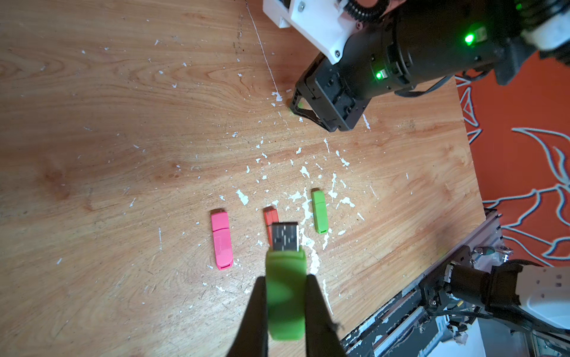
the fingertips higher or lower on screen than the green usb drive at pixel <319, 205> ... Lower.
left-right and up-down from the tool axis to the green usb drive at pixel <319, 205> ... Right 0.05 m and down 0.08 m.
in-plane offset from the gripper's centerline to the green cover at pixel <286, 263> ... Left 0.00 m and up 0.02 m.
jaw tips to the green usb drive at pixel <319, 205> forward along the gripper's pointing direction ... 0.18 m.
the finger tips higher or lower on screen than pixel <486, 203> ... Lower.
